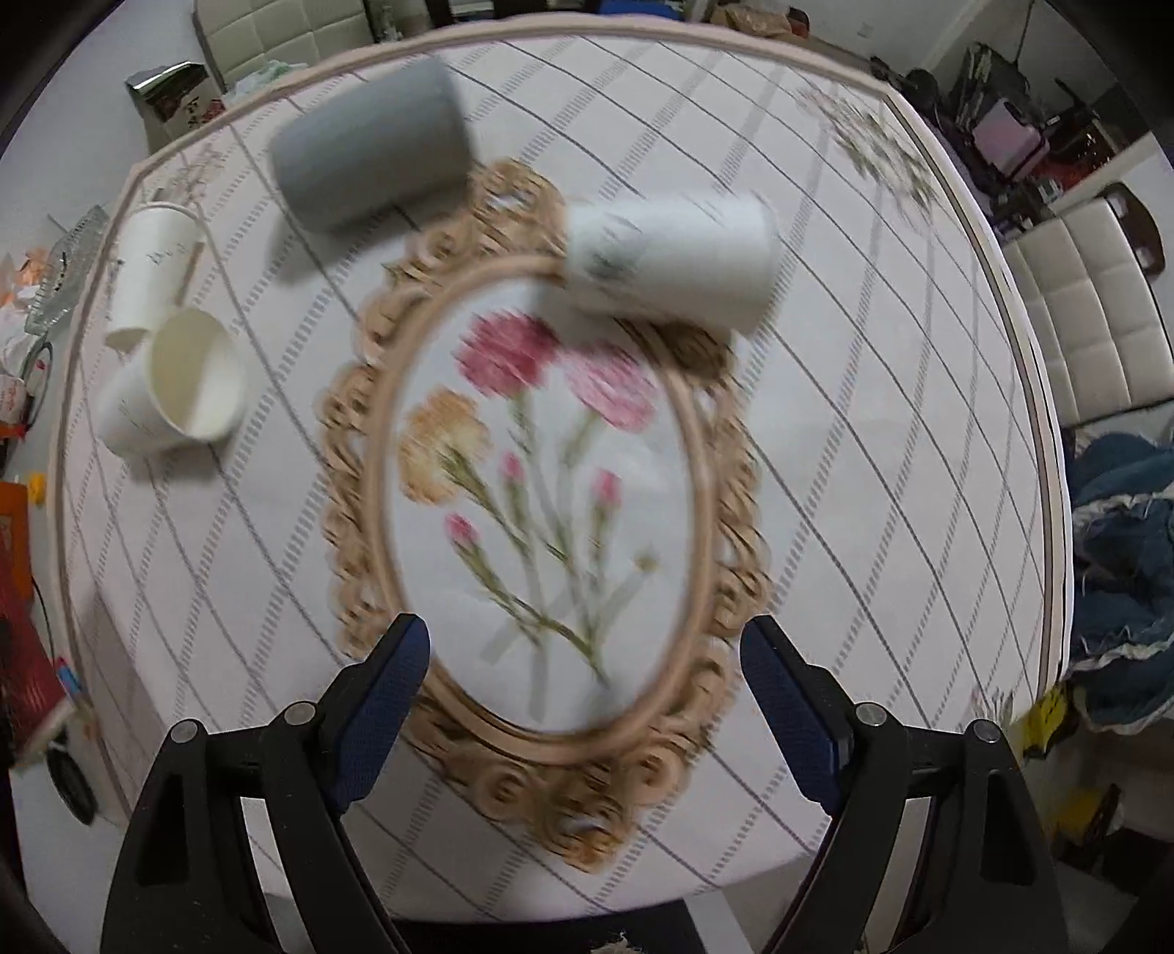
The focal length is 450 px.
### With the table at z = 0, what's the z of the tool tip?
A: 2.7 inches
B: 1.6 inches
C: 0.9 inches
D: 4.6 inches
A

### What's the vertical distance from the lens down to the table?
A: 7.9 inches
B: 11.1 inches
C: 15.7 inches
A

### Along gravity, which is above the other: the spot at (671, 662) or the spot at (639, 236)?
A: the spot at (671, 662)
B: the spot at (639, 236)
B

